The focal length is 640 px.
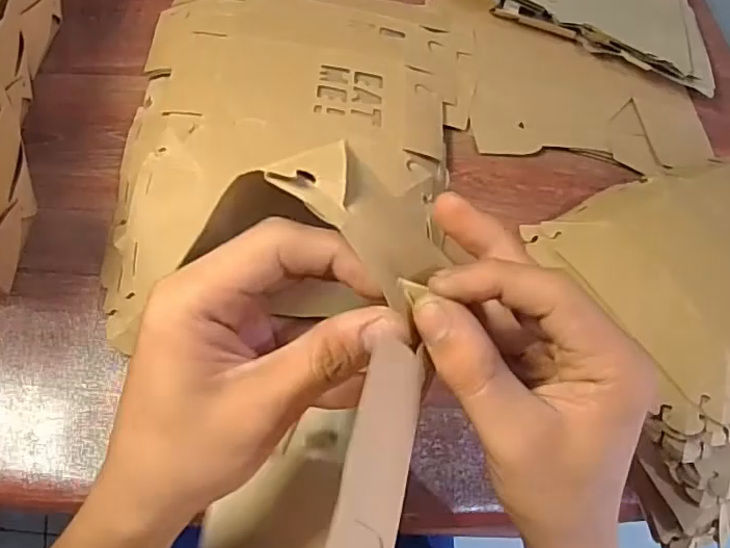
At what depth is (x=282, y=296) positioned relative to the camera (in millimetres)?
237

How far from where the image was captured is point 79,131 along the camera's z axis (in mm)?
448

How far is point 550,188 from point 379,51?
178 millimetres

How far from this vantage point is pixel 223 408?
197 millimetres

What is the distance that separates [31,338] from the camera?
1.228 ft

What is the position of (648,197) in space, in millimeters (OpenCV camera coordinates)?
(218, -61, 455)

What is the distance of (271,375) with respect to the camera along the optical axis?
20.3 cm

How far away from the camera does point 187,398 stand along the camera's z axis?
0.644 feet

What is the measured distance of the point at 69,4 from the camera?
508 mm

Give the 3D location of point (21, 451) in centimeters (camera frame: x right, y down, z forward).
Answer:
(-21.2, 10.7, 34.2)

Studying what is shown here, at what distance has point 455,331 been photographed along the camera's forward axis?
0.208 m

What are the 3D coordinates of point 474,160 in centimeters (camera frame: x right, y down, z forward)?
(8.7, -9.1, 50.2)

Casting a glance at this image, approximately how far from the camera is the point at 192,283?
20.0cm
